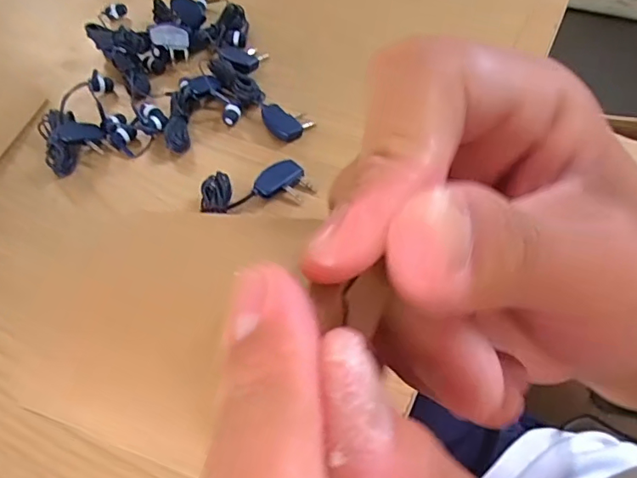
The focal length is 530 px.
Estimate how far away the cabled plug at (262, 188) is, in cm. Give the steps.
Edge pixels: (200, 209), (312, 187)
Real span ≈ 7.4 cm
Span in pixels = √((312 − 200)² + (209 − 187)²) = 114 px
Distance from the camera = focal length × real span / span in pixels = 530 × 7.4 / 114 = 34.4 cm
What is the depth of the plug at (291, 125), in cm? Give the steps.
Edge pixels: (261, 105), (310, 128)
Real span ≈ 4.0 cm
Span in pixels = √((310 − 261)² + (128 − 105)²) = 54 px
Distance from the camera = focal length × real span / span in pixels = 530 × 4.0 / 54 = 39.3 cm
